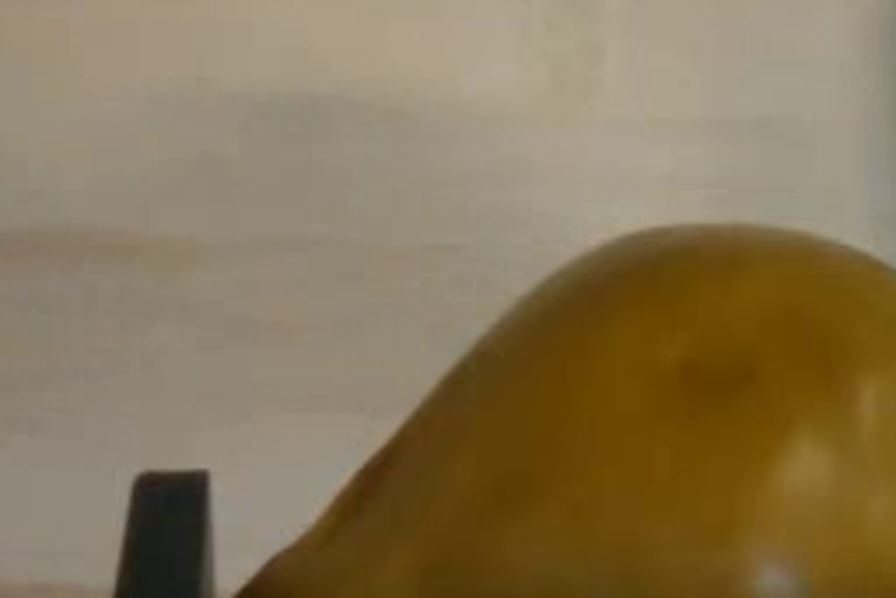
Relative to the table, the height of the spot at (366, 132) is 0.000 m.
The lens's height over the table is 0.256 m.
